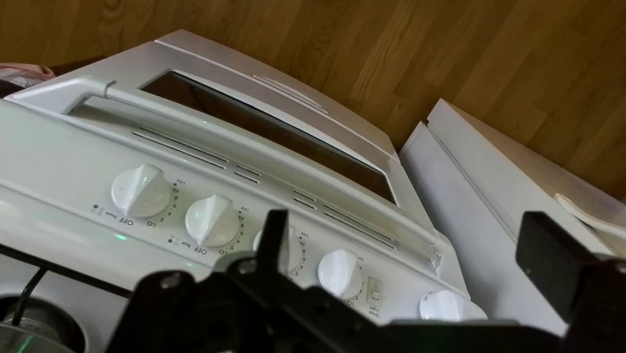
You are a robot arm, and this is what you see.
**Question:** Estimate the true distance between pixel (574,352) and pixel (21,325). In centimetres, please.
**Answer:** 42.6

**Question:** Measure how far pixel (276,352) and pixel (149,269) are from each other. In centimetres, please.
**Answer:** 30.6

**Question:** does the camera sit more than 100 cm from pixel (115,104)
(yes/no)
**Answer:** no

